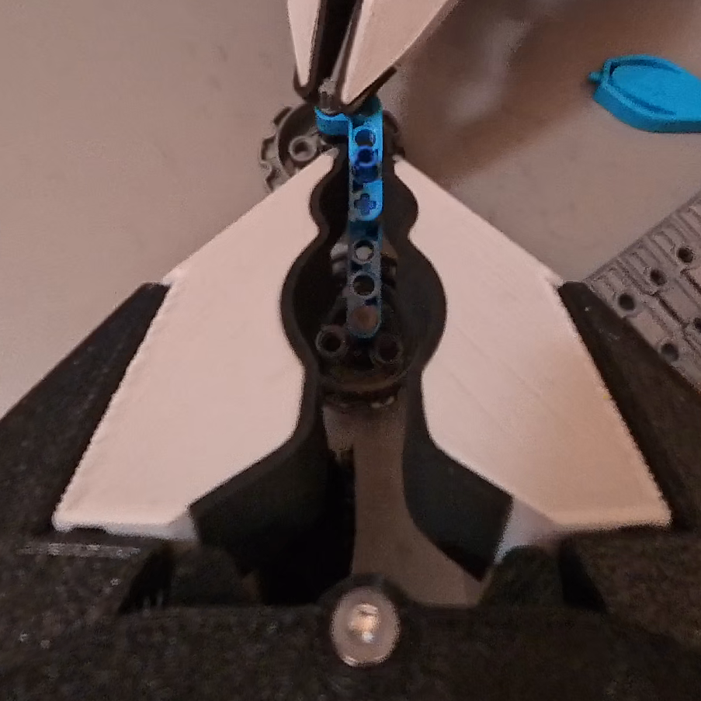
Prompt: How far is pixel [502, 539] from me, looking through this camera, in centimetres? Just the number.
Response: 7.3

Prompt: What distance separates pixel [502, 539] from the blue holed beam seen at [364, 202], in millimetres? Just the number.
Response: 80

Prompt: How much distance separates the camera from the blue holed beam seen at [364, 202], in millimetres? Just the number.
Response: 132

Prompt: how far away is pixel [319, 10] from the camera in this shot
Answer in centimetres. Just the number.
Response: 11.9

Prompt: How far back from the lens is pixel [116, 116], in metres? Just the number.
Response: 0.180

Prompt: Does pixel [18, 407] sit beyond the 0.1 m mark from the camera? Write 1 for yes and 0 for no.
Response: 0

